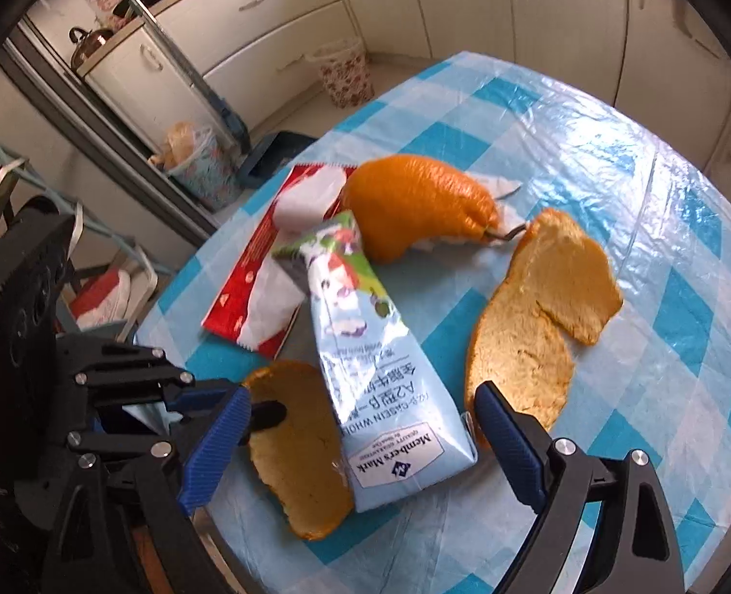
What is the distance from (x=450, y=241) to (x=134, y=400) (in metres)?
0.201

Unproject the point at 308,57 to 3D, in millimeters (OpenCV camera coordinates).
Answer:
(-208, -898, 831)

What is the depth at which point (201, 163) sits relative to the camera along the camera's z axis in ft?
2.515

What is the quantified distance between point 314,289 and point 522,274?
98 mm

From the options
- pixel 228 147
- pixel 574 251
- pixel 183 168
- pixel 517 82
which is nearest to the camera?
pixel 574 251

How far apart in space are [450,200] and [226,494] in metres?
0.216

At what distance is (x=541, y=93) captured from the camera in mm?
207

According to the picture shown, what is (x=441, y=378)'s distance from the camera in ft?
0.474

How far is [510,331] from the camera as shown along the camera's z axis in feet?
0.411

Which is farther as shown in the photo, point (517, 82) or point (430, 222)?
point (517, 82)

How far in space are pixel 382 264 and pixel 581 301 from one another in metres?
0.115

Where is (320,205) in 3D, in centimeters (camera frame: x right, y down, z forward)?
(-2.8, -5.8, 18.2)

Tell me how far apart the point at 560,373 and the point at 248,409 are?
5.52 inches

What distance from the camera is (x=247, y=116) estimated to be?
0.964 meters

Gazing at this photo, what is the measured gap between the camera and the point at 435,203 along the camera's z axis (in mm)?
145

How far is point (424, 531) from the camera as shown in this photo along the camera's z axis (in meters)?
0.112

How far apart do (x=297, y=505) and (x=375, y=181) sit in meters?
0.178

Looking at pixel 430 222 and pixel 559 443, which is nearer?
pixel 559 443

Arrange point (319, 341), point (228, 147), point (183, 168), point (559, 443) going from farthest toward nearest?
point (228, 147) > point (183, 168) > point (319, 341) > point (559, 443)

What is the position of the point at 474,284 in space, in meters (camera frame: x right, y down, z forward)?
(0.061, -0.007, 0.160)

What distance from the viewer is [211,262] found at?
0.220 meters

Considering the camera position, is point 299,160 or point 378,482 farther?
point 299,160

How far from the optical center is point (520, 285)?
13.1 cm
